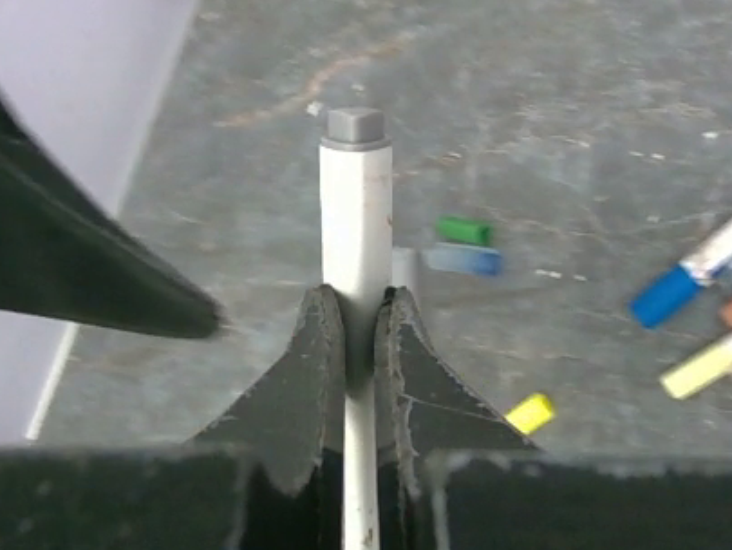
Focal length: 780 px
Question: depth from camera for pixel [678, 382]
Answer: around 13.4 in

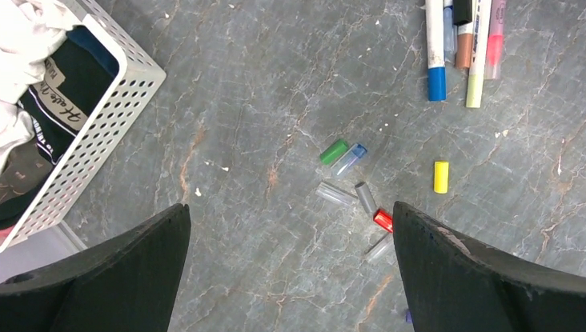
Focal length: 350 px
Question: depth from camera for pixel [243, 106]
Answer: around 15.1 in

